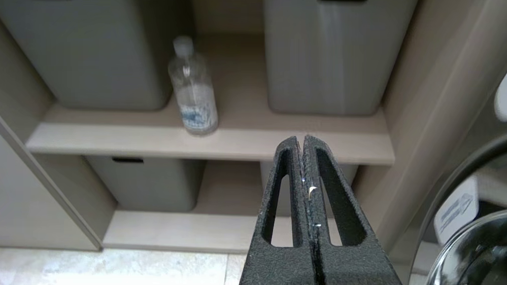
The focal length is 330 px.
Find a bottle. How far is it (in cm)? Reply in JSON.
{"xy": [188, 68], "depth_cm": 56.8}
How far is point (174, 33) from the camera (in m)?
0.729
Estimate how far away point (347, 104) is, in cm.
68.1
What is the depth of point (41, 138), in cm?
66.3
